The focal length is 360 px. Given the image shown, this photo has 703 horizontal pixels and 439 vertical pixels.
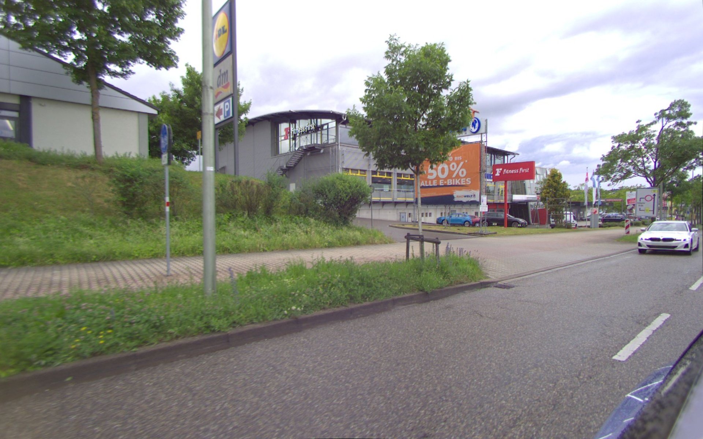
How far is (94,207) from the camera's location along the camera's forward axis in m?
12.4

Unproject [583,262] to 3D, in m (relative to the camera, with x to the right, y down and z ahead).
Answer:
(8.17, 1.56, 12.57)

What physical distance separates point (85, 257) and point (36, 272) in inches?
64.2

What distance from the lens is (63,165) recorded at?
14.0 metres

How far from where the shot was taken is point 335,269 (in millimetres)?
6940

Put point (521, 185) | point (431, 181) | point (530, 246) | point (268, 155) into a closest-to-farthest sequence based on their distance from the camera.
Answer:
point (530, 246)
point (431, 181)
point (268, 155)
point (521, 185)

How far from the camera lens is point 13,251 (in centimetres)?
837

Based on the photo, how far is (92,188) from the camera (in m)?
11.8

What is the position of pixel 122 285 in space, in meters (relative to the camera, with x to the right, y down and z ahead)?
(-4.11, 1.23, 6.66)

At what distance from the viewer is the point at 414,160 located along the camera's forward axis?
8.22 metres

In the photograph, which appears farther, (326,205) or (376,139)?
(326,205)

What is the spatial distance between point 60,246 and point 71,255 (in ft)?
1.20

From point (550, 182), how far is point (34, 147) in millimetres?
39231

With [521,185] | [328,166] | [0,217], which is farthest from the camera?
[521,185]

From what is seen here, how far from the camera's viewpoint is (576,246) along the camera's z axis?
690 inches

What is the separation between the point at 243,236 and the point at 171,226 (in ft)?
9.24

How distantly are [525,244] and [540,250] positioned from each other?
68.8 inches

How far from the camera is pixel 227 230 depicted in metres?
13.2

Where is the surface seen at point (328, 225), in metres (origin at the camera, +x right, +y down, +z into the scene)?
(-0.82, 0.44, 16.40)

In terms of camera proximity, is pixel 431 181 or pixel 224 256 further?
pixel 431 181

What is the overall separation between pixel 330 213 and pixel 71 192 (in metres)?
9.86

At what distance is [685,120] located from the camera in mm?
25482

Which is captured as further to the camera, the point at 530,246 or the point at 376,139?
the point at 530,246
